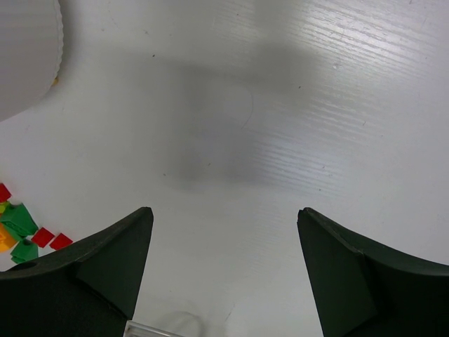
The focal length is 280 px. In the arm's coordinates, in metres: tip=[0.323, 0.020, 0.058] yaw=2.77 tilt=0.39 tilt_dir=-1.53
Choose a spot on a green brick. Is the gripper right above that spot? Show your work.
Green brick: pixel (16, 217)
Where the gripper would land: (240, 154)
Offset right in the image ≈ -0.222 m
Offset up in the image ≈ -0.079 m
Image right, in the arm's axes = (cos(yaw), sin(yaw)) = (cos(2.77), sin(2.77)) = (-0.932, 0.363)
Image up, in the arm's axes = (-sin(yaw), cos(yaw)) = (-0.363, -0.932)
Move = offset right · image right + offset up · image up = -0.222 · (-0.932, 0.363) + (-0.079) · (-0.363, -0.932) = (0.236, -0.007) m
Target = tip + move = (0.323, 0.020) + (0.236, -0.007) = (0.559, 0.013) m
Length of the move = √(0.236² + (-0.007)²) = 0.236 m
Lined up (within 0.02 m)? 0.236 ≥ 0.02, so no
